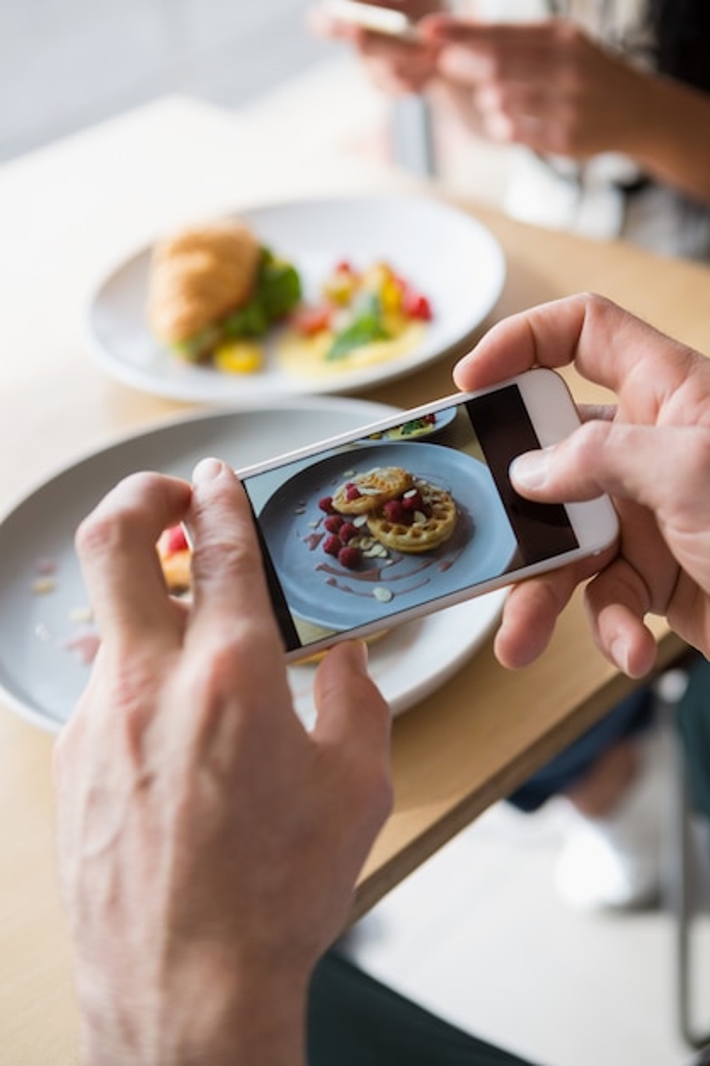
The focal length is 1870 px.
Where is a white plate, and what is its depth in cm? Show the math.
Location: (314, 254)
Edge pixels: (92, 349), (498, 244)
Size in the image = √((498 - 92)² + (349 - 244)²) = 419 px
True size ≈ 26.5 cm
Depth = focal length · true size / size in the image = 1870 · 26.5 / 419 = 118.3 cm
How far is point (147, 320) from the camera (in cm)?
116.9
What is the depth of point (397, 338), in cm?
112.7
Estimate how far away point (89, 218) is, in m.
1.319
